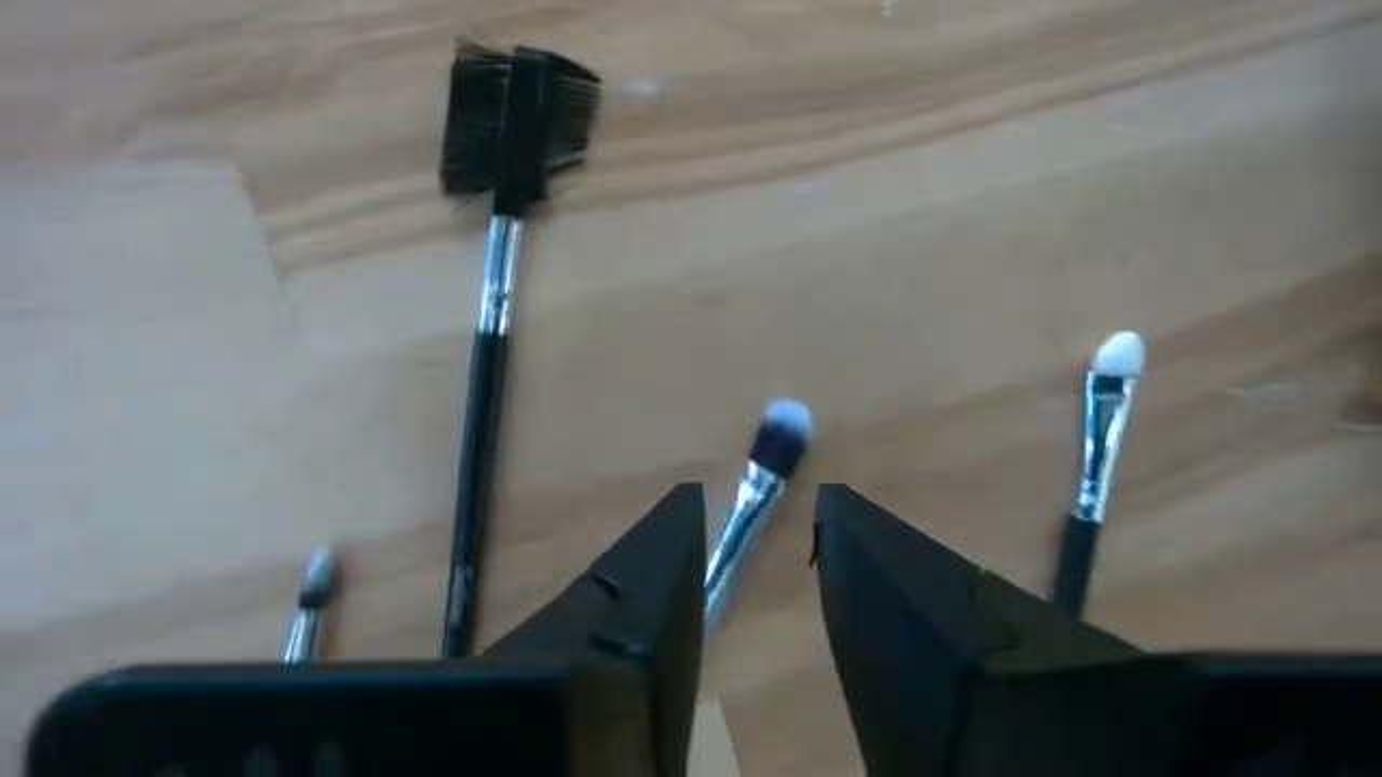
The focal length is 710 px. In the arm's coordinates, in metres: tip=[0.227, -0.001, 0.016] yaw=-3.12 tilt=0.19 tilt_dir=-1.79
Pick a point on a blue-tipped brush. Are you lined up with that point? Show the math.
Blue-tipped brush: at (761, 467)
Where the gripper would land: (751, 455)
Error right in the image ≈ 0.002 m
Error up in the image ≈ -0.002 m
Image right, in the arm's axes = (cos(yaw), sin(yaw)) = (cos(-3.12), sin(-3.12)) = (-1.000, -0.022)
Image up, in the arm's axes = (-sin(yaw), cos(yaw)) = (0.022, -1.000)
Move = error right · image right + error up · image up = 0.002 · (-1.000, -0.022) + (-0.002) · (0.022, -1.000) = (-0.002, 0.002) m
Target = tip + move = (0.227, -0.001) + (-0.002, 0.002) = (0.225, 0.001) m
Distance to move = √((-0.002)² + 0.002²) = 0.003 m
Lined up (within 0.02 m)? 0.003 < 0.02, so yes
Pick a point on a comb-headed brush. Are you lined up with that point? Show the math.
Comb-headed brush: at (495, 238)
Where the gripper would land: (751, 455)
Error right in the image ≈ -0.047 m
Error up in the image ≈ 0.042 m
Image right, in the arm's axes = (cos(yaw), sin(yaw)) = (cos(-3.12), sin(-3.12)) = (-1.000, -0.022)
Image up, in the arm's axes = (-sin(yaw), cos(yaw)) = (0.022, -1.000)
Move = error right · image right + error up · image up = -0.047 · (-1.000, -0.022) + 0.042 · (0.022, -1.000) = (0.048, -0.041) m
Target = tip + move = (0.227, -0.001) + (0.048, -0.041) = (0.275, -0.042) m
Distance to move = √(0.048² + (-0.041)²) = 0.063 m
Lined up (within 0.02 m)? 0.063 ≥ 0.02, so no
